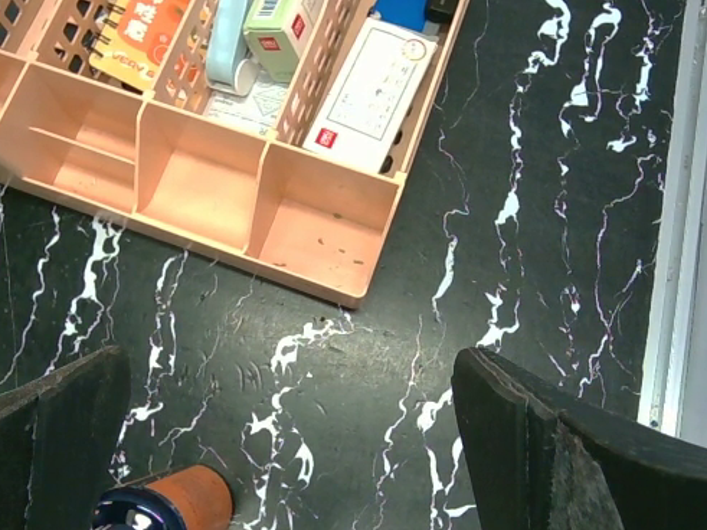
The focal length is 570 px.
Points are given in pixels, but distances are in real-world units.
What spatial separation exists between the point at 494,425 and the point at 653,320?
0.340 metres

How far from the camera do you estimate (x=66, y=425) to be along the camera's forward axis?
0.342 ft

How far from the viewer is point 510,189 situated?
1.403ft

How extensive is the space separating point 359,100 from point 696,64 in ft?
0.908

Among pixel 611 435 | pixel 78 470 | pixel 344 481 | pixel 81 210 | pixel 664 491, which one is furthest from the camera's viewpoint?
pixel 81 210

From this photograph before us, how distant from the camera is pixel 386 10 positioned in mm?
428

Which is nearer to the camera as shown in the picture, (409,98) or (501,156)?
(409,98)

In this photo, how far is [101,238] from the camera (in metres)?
0.406

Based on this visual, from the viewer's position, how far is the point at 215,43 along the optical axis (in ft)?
1.279

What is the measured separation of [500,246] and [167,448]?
0.272m

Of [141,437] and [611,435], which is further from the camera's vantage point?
[141,437]

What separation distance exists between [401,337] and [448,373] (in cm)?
4.1

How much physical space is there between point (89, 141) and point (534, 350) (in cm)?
35.4

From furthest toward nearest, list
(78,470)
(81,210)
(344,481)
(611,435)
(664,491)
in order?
(81,210) > (344,481) > (78,470) > (611,435) > (664,491)

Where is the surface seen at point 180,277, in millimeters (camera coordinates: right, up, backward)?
(-124, -9, -401)

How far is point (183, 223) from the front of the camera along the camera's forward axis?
385 millimetres

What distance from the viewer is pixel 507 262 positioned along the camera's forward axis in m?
0.413

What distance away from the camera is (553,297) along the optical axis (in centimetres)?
40.8

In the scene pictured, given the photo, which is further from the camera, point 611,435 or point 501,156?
point 501,156

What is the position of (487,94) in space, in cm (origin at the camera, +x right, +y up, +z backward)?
(10.2, 13.1, -44.7)

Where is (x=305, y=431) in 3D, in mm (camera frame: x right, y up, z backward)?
(-32, -113, -377)

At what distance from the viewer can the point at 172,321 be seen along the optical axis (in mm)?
392

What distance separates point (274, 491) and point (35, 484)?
11.69 inches
